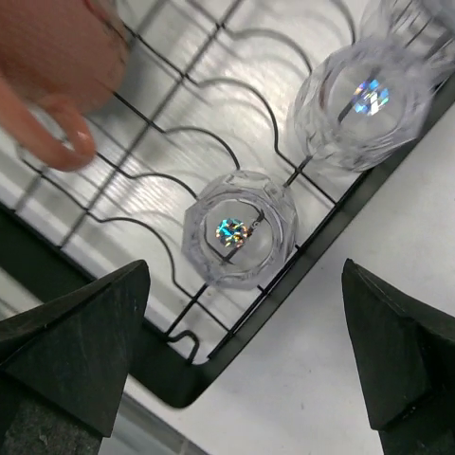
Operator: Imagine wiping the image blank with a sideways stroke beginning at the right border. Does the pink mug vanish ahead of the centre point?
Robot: No.
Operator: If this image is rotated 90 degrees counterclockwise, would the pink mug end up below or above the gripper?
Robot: Below.
